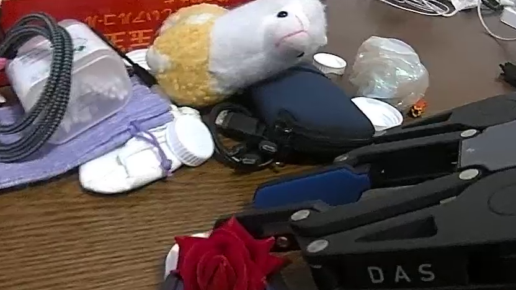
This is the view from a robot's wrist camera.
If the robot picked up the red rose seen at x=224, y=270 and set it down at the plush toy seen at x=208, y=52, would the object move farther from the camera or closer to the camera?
farther
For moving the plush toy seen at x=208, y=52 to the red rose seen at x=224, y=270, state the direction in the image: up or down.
down
